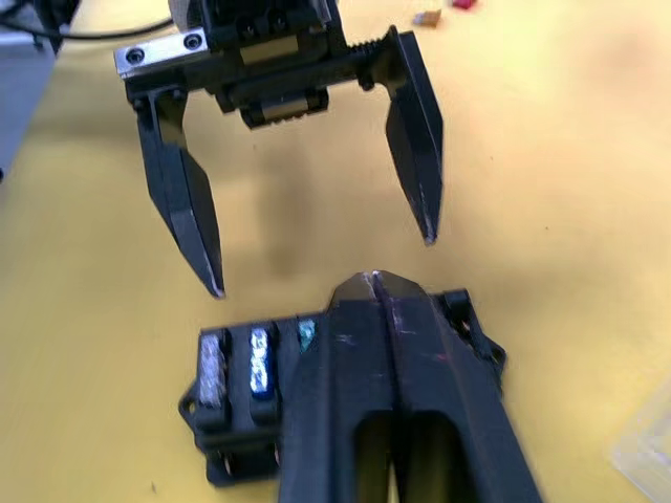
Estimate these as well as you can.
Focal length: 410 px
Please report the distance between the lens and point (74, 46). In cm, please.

around 30.2 cm

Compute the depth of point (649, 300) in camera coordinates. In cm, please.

around 15.4 cm

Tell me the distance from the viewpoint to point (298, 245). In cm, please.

around 18.2 cm

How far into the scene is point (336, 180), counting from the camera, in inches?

around 7.9 in

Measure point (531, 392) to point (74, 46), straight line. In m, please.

around 0.364 m

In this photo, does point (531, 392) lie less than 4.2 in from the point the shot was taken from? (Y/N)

N

